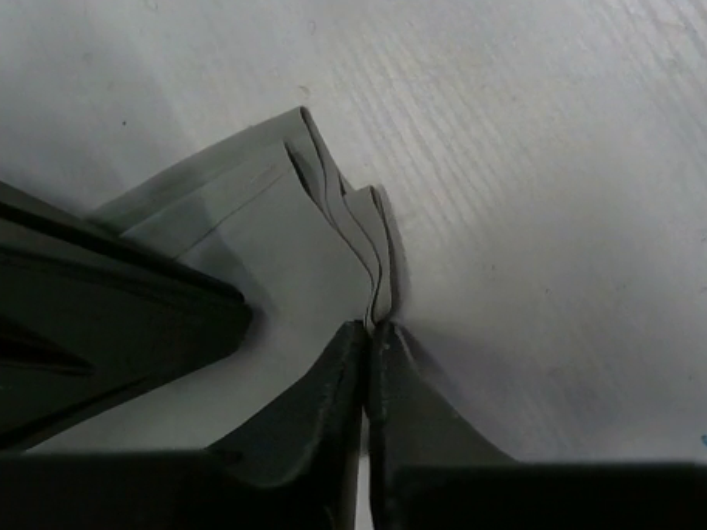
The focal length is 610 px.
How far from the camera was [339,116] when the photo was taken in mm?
146

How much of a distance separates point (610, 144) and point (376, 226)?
0.186 feet

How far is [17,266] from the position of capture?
0.120 meters

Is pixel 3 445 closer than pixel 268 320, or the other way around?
pixel 3 445

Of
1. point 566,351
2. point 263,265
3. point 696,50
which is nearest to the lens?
point 696,50

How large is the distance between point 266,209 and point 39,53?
8.2cm

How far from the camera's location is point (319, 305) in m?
0.156

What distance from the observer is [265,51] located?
150 mm

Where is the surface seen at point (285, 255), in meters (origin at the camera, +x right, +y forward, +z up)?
(-0.017, 0.157, 0.003)

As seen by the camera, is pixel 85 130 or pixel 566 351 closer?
pixel 566 351

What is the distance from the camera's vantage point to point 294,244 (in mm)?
155

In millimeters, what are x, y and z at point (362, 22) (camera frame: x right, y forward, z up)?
(2, 140, 57)

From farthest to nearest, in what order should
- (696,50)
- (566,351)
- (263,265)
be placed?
(263,265) > (566,351) > (696,50)

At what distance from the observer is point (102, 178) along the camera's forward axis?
17.4 cm

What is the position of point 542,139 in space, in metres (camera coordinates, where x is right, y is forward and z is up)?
(0.042, 0.130, 0.028)

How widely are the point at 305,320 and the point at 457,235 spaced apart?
0.046 m

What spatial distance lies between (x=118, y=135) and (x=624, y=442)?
0.499ft

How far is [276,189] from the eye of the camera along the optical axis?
0.155 m

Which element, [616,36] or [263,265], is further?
[263,265]

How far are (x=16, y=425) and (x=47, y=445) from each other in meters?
0.073

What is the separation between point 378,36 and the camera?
13.9cm

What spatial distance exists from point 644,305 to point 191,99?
0.402ft

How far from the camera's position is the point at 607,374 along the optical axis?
0.135 meters
